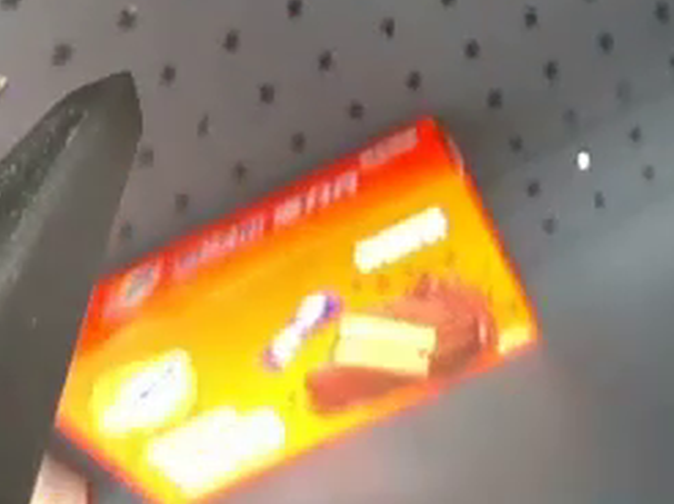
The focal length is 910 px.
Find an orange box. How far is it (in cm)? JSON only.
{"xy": [327, 305], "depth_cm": 30.0}
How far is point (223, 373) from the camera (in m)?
0.303
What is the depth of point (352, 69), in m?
0.291
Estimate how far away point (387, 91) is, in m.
0.300
